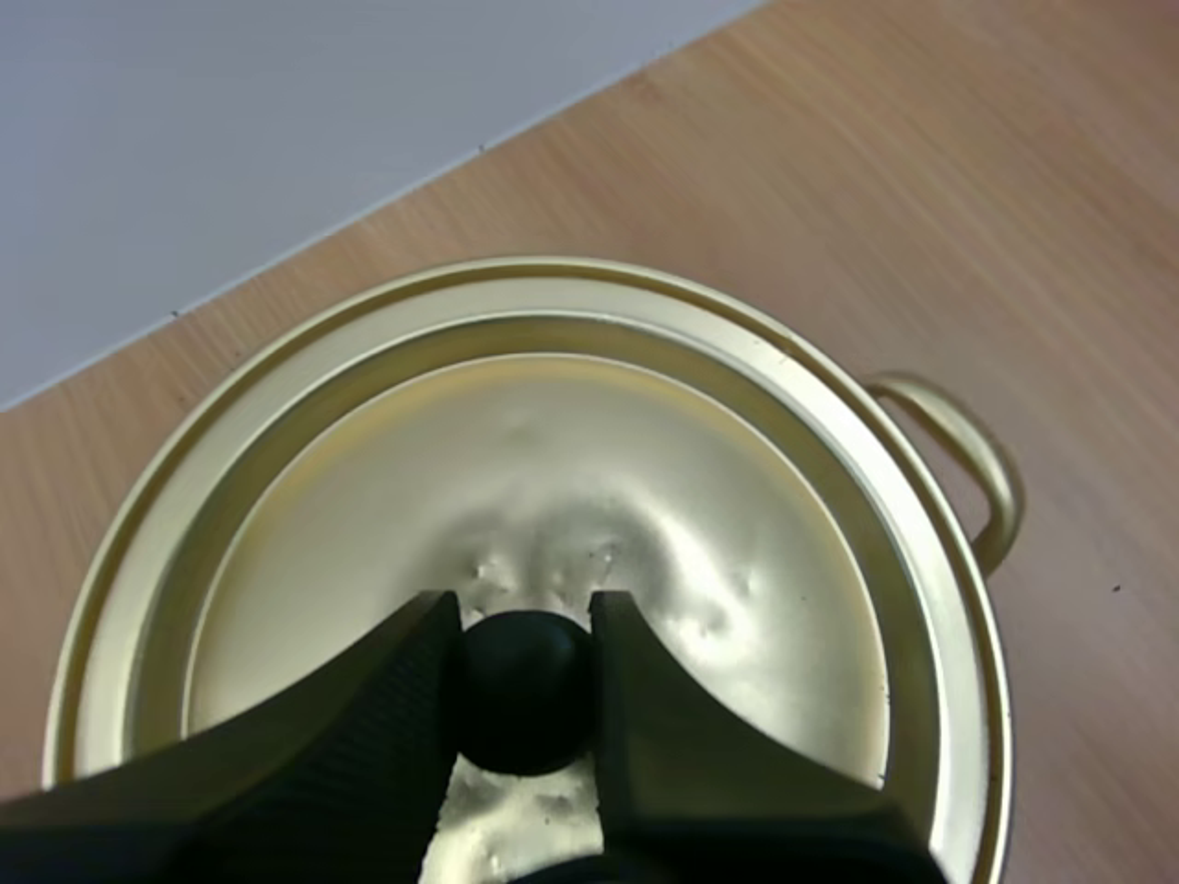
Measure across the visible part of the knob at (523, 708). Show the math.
Physical span ≈ 2.5 cm
Opposite edges: (523, 610), (523, 774)
Apparent span = 774 − 610 = 164 px
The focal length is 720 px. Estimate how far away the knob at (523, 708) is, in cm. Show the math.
Distance from the camera = focal length × physical span ÷ apparent span = 720 × 2.5 ÷ 164 = 11.0 cm
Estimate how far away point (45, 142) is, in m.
0.31
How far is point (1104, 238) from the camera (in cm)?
26.8
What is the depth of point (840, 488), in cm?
15.0
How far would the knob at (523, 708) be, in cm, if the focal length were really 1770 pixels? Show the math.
Distance from the camera = focal length × physical span ÷ apparent span = 1770 × 2.5 ÷ 164 = 27.0 cm
